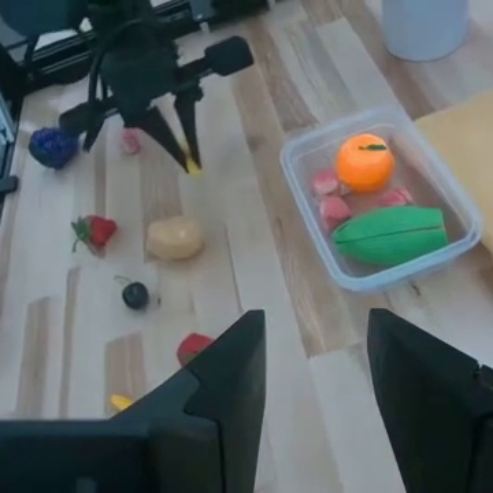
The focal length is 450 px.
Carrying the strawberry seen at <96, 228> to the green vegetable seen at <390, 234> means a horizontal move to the right in the frame.
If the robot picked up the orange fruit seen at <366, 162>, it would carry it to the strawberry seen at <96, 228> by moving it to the left in the frame.
